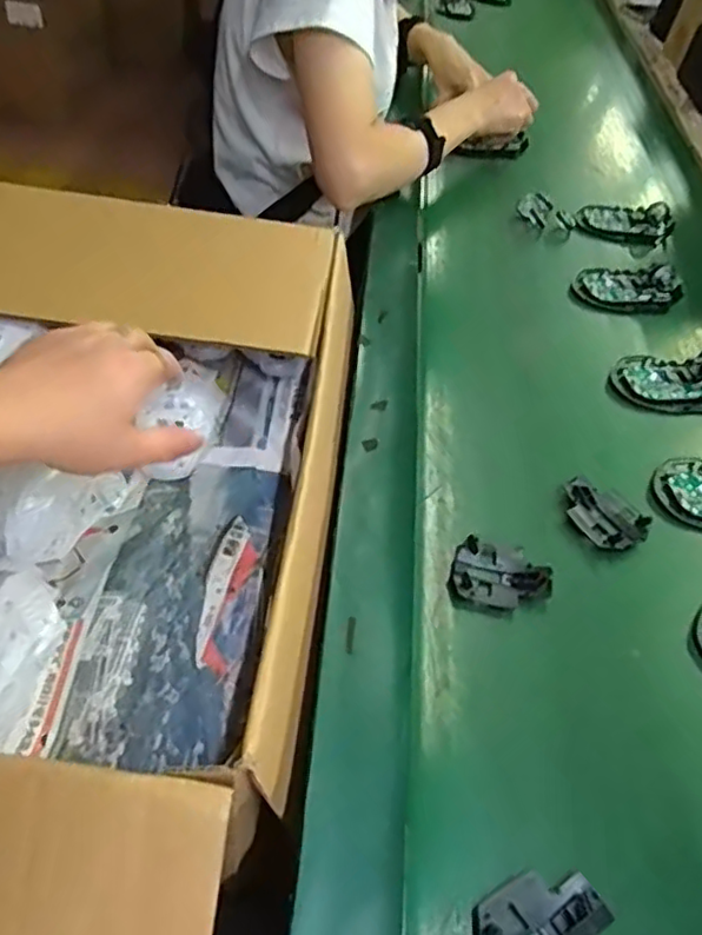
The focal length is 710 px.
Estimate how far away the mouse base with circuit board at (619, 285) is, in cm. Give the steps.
Edge pixels: (569, 294), (682, 285)
True size ~ 11.8 cm
Apparent size = sqrt((682 - 569)**2 + (294 - 285)**2) = 113 px
Distance = focal length * true size / apparent size = 710 * 11.8 / 113 = 74.1 cm
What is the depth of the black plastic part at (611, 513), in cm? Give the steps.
Edge pixels: (563, 488), (646, 538)
True size ~ 7.2 cm
Apparent size = sqrt((646 - 563)**2 + (538 - 488)**2) = 97 px
Distance = focal length * true size / apparent size = 710 * 7.2 / 97 = 52.7 cm
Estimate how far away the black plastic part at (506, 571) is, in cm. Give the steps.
Edge pixels: (452, 558), (550, 595)
True size ~ 7.1 cm
Apparent size = sqrt((550 - 452)**2 + (595 - 558)**2) = 105 px
Distance = focal length * true size / apparent size = 710 * 7.1 / 105 = 48.0 cm
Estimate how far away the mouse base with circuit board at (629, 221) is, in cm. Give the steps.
Edge pixels: (575, 226), (674, 223)
True size ~ 11.8 cm
Apparent size = sqrt((674 - 575)**2 + (226 - 223)**2) = 99 px
Distance = focal length * true size / apparent size = 710 * 11.8 / 99 = 84.6 cm
